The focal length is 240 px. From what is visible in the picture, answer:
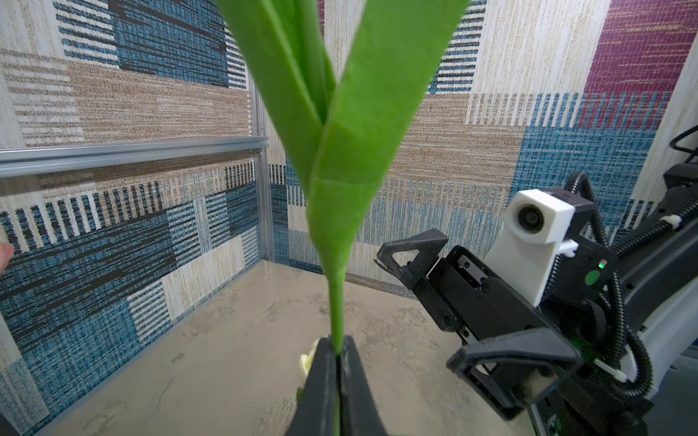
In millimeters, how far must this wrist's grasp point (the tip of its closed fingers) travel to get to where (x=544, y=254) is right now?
184

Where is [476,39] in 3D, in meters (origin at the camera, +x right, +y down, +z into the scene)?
(0.299, -0.338, 0.514)

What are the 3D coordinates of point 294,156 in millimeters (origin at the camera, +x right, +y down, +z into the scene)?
(-11, -14, 68)

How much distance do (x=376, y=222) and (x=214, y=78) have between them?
1.804ft

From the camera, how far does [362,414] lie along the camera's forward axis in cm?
6.2

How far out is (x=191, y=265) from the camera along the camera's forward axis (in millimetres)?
626

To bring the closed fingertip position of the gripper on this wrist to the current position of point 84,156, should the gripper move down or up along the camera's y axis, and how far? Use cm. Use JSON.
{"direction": "up", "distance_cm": 12.6}

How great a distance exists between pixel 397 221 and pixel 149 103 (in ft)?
2.046

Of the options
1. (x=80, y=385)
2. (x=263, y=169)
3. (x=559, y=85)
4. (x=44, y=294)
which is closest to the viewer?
(x=44, y=294)

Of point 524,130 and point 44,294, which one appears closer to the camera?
point 44,294

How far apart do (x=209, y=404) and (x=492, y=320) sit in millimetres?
458

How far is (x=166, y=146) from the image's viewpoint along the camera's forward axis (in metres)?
0.466

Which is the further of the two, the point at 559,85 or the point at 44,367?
the point at 559,85

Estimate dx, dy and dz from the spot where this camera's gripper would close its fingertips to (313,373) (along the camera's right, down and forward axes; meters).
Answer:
(-0.006, -0.006, -0.022)

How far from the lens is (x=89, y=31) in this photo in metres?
0.379

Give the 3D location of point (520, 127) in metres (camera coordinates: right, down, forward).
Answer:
(0.404, -0.169, 0.531)

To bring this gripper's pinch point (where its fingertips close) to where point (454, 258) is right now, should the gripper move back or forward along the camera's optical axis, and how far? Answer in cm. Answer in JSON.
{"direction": "forward", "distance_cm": 15.5}

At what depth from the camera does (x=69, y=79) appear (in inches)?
14.53

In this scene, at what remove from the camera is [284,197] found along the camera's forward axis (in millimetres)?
819

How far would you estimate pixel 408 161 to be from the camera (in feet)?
2.089

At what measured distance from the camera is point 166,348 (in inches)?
20.04

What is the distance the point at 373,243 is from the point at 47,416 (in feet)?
2.348

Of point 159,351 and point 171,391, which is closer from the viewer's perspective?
point 171,391

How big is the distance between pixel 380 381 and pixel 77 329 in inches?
21.46

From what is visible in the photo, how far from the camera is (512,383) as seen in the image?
0.165m

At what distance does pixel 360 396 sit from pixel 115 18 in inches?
24.07

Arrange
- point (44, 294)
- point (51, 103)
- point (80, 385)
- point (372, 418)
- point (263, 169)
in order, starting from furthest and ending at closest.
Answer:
1. point (263, 169)
2. point (80, 385)
3. point (44, 294)
4. point (51, 103)
5. point (372, 418)
